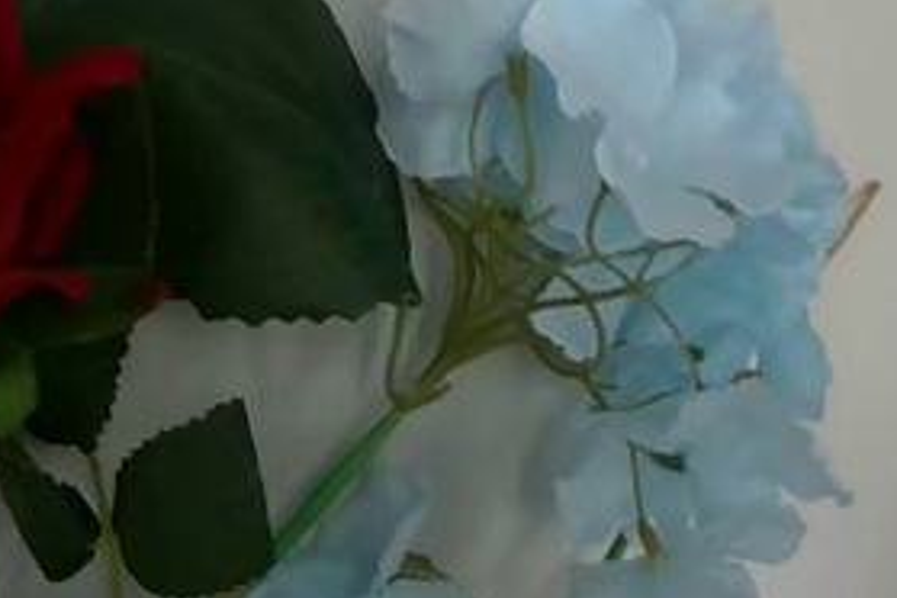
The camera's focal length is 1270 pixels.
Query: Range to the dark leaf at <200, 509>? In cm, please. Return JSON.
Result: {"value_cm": 24.1}
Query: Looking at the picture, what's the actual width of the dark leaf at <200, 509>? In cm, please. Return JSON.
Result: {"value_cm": 2.9}
